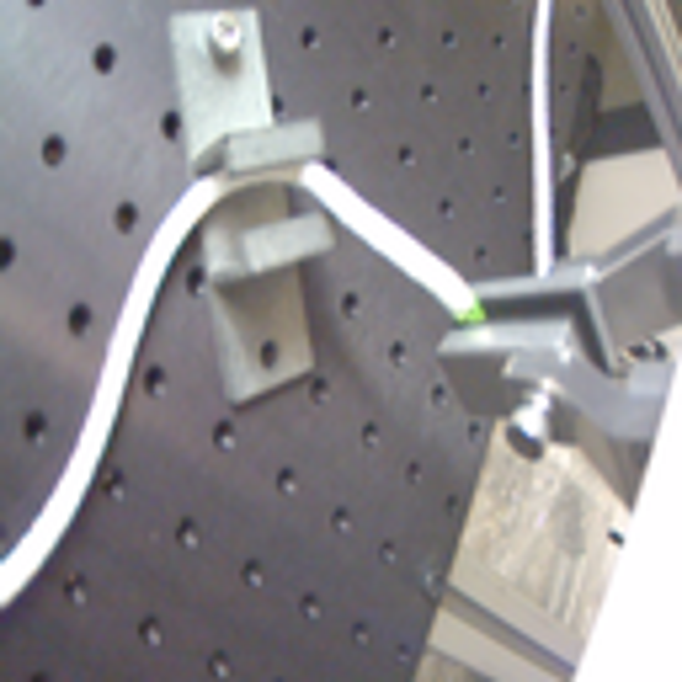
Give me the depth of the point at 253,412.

In camera coordinates, the point at 253,412 has a depth of 16.9cm.

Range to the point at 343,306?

Along the camera's viewing axis, the point at 343,306 is 19.6cm out.

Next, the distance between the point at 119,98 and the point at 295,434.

The point at 295,434 lies at a distance from the point at 119,98 of about 9.4cm.

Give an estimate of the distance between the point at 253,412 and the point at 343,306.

The real-world distance between the point at 253,412 and the point at 343,306 is approximately 4.6cm.

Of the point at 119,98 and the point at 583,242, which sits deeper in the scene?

In terms of distance to the camera, between the point at 119,98 and the point at 583,242 the larger belongs to the point at 583,242.

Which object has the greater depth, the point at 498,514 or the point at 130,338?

Of the point at 498,514 and the point at 130,338, the more remote from the camera is the point at 498,514.

